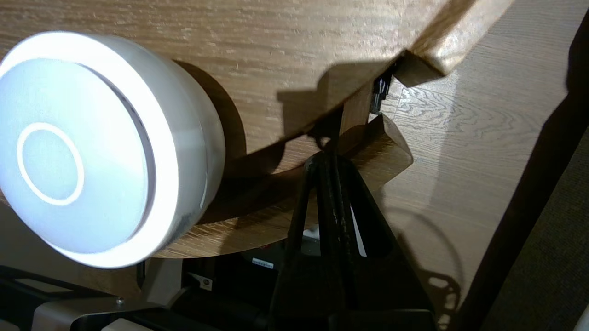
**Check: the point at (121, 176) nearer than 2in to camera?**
No

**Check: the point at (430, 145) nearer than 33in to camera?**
Yes

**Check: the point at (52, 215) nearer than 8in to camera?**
Yes

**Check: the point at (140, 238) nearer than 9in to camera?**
Yes

